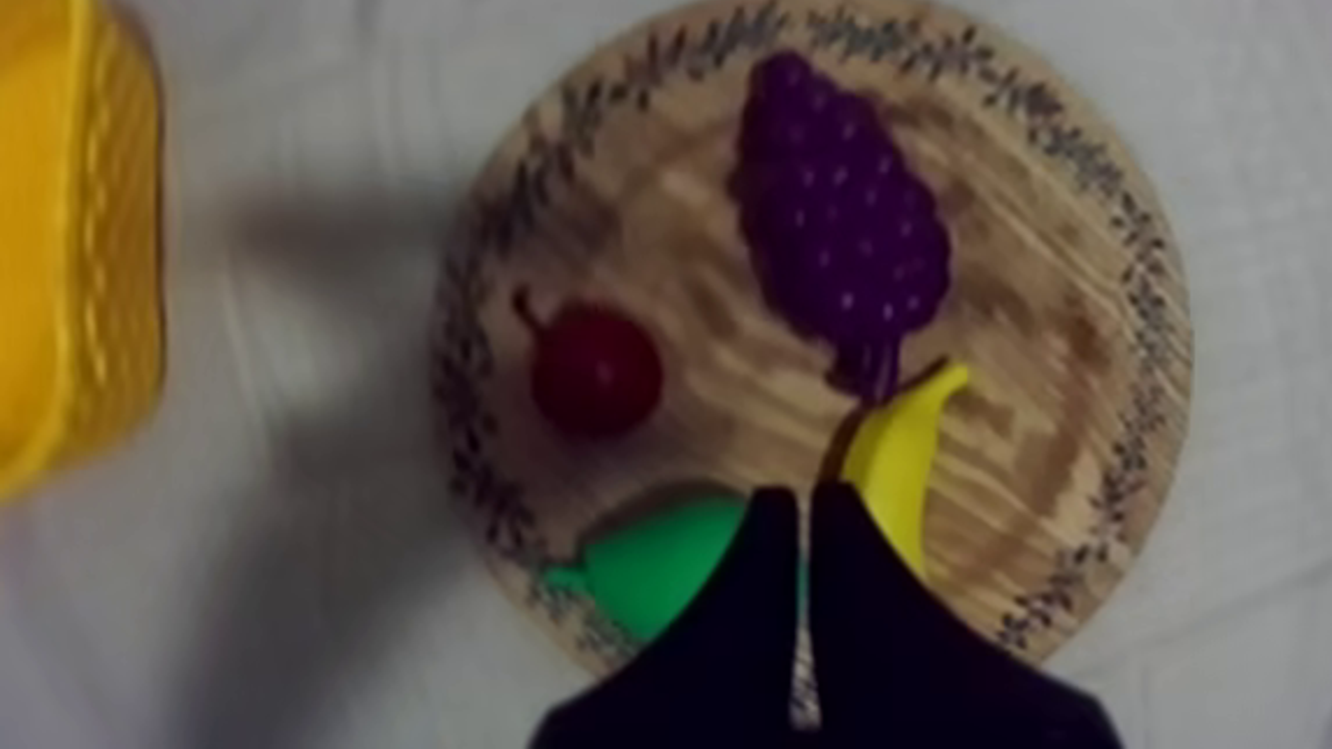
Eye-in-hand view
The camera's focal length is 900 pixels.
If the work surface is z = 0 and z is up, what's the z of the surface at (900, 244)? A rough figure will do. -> 5cm
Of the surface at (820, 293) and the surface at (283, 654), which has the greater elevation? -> the surface at (820, 293)
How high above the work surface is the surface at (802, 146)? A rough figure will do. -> 5cm
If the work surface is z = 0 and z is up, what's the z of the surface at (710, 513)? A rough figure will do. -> 4cm
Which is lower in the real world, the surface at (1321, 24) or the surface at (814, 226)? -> the surface at (1321, 24)
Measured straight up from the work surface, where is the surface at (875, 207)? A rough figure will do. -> 5cm
